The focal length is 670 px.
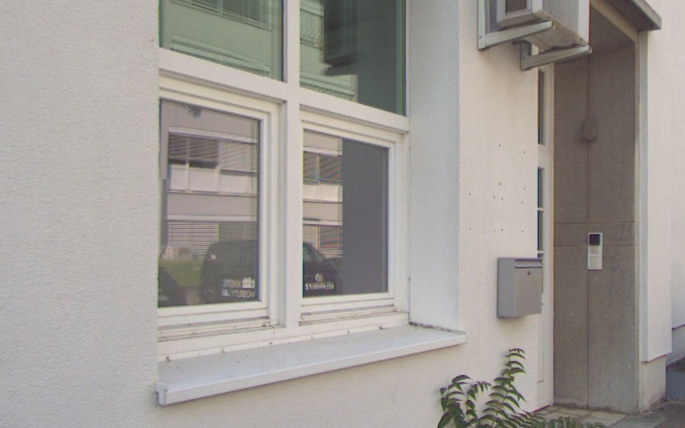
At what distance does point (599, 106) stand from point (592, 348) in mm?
2182

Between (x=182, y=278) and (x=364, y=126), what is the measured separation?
1.35 m

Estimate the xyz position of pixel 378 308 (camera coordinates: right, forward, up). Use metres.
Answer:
(0.20, 3.56, -0.49)

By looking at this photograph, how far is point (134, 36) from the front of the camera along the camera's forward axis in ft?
7.39

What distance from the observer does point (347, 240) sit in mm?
3944

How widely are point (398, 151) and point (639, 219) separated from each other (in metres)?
3.33

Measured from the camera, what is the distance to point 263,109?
2.95 meters

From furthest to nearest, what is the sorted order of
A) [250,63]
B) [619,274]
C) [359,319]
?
[619,274] > [359,319] > [250,63]

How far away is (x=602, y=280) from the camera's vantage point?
236 inches

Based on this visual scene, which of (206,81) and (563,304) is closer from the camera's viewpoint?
(206,81)

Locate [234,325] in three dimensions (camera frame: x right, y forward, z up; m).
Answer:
(-0.44, 2.82, -0.45)

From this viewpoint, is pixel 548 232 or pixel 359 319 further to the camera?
pixel 548 232

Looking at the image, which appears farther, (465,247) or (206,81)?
(465,247)

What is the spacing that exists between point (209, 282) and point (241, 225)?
1.03 feet

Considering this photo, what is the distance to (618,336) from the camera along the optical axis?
5872 mm

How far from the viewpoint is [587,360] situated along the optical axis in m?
6.01

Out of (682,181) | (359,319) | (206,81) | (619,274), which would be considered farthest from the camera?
(682,181)

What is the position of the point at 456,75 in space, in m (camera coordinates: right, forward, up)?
(0.60, 3.48, 0.70)

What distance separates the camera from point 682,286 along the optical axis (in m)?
9.12

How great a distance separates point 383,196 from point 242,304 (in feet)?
3.71

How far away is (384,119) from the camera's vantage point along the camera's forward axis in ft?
11.7

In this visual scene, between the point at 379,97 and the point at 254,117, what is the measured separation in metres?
1.08

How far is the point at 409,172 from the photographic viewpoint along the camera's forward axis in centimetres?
364
